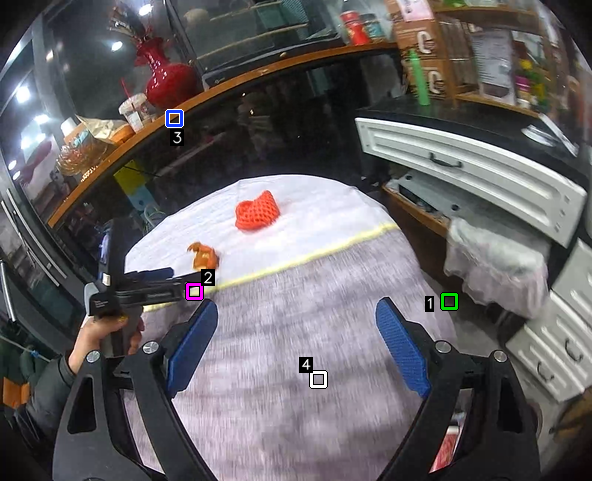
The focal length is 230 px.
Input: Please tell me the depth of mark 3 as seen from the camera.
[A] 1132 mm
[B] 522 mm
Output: B
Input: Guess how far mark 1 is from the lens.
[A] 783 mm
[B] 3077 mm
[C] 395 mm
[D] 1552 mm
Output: A
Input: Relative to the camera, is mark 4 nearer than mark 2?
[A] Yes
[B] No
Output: A
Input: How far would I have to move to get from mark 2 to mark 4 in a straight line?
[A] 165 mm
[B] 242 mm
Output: B
